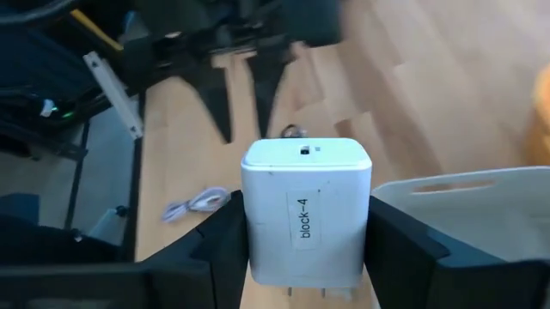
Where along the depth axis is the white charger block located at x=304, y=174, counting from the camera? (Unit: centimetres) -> 8.1 cm
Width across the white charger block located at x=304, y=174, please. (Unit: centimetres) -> 3.7 cm
